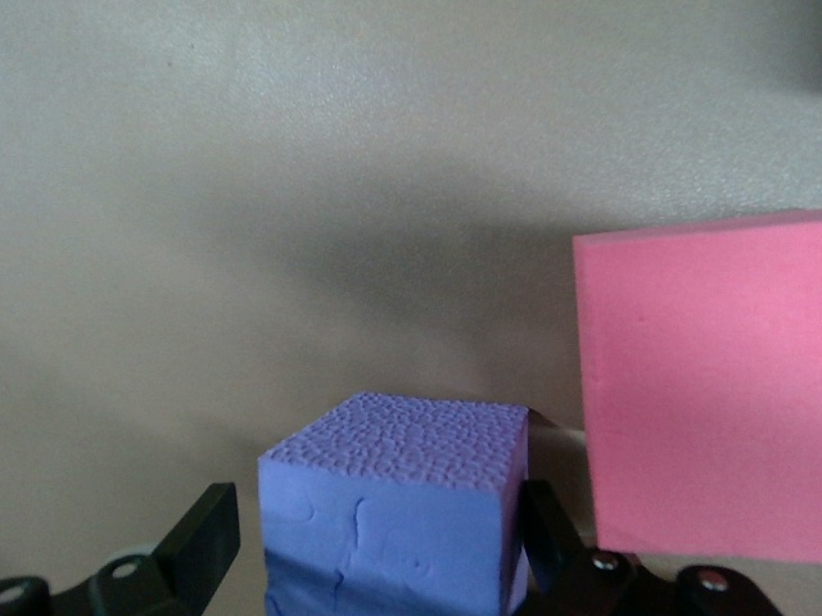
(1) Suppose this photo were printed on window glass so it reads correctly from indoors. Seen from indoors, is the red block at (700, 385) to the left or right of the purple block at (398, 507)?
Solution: right
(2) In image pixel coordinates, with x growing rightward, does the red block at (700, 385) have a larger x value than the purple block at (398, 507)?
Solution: yes
